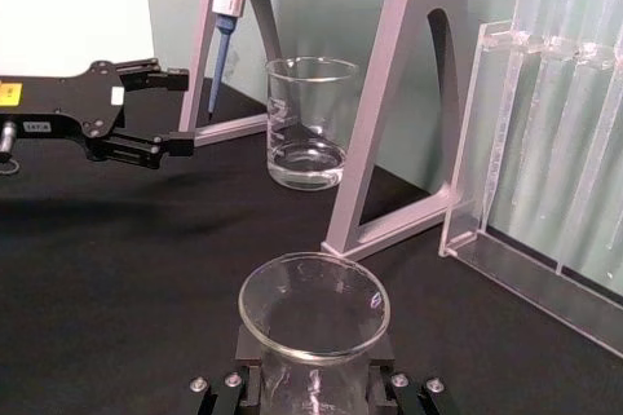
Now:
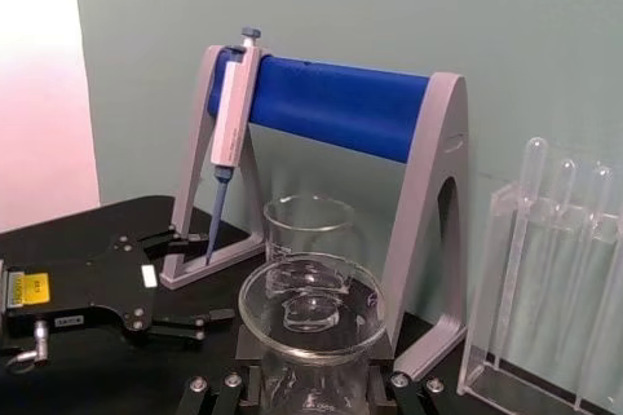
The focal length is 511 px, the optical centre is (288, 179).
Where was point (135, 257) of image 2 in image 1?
[108, 80]
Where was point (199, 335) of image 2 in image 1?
[154, 149]
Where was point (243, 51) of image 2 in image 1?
out of view
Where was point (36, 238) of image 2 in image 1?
hidden
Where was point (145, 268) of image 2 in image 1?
[115, 89]
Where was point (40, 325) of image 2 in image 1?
[8, 125]
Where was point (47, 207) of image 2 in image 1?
hidden
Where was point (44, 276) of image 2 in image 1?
[18, 85]
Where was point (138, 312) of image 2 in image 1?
[99, 123]
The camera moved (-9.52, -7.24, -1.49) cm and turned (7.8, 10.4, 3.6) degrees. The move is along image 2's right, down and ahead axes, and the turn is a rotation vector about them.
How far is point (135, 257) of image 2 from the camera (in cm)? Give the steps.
Same point in image 1: (108, 80)
Lens distortion: small
Without the rotation = (108, 80) rotated by (-7.8, -10.4, -3.6) degrees = (-5, 161)
Shift in x = -5 - 135 = -140 px
Pixels from centre = -5 - 288 = -293 px
Depth = (focal length * move right - pixels from centre * move ahead) / shift = (511 * (-9.52) - (-293) * (-1.49)) / (-140) = (-4864.72 - 436.57) / (-140) = -5301.29 / (-140) = 37.9 cm
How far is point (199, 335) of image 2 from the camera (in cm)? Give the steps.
Same point in image 1: (154, 149)
Lens distortion: small
Without the rotation = (154, 149) rotated by (-7.8, -10.4, -3.6) degrees = (49, 231)
Shift in x = 49 - 199 = -150 px
Pixels from centre = 49 - 288 = -239 px
Depth = (focal length * move right - pixels from centre * move ahead) / shift = (511 * (-9.52) - (-239) * (-1.49)) / (-150) = (-4864.72 - 356.11) / (-150) = -5220.83 / (-150) = 34.8 cm
